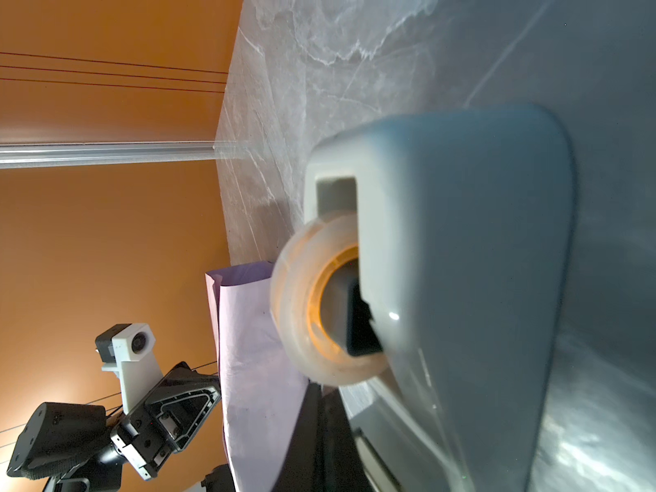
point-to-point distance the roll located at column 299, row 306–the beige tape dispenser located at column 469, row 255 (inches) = 1.6
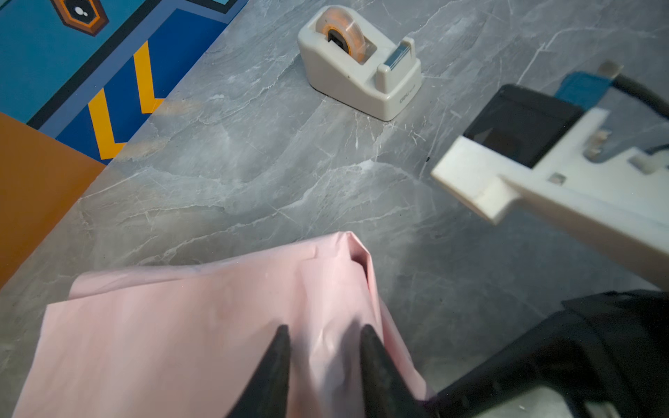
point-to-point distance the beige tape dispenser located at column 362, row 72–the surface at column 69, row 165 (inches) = 15.4
